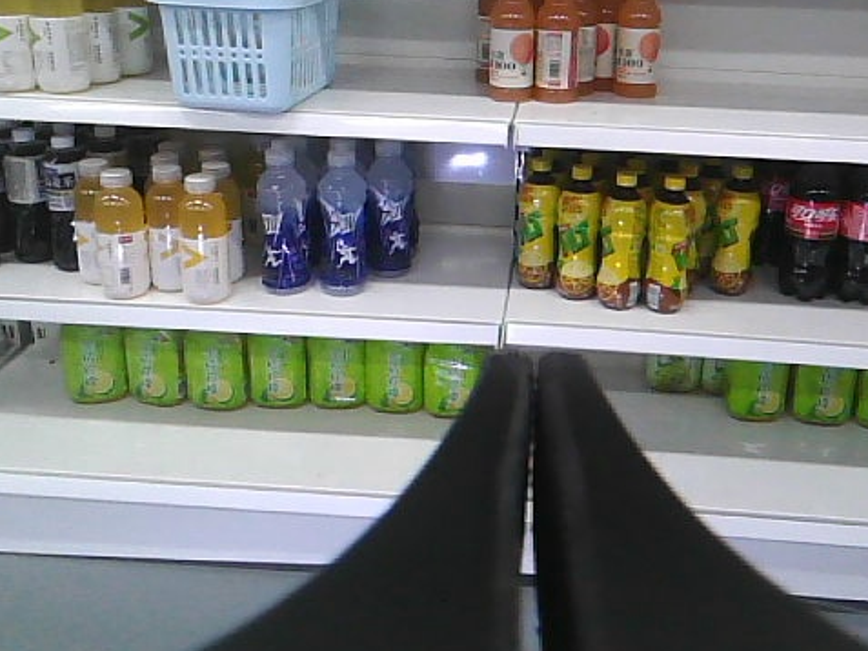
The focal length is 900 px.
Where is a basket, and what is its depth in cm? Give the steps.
Location: (239, 40)
Edge pixels: (162, 27), (333, 37)
Size in the image = √((333 - 162)² + (37 - 27)²) = 171 px
Physical size ≈ 23.5 cm
Depth = focal length × physical size / size in the image = 900 × 23.5 / 171 = 123.7 cm
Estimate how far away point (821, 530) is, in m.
1.288
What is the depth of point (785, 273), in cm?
139.6
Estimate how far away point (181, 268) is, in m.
1.301
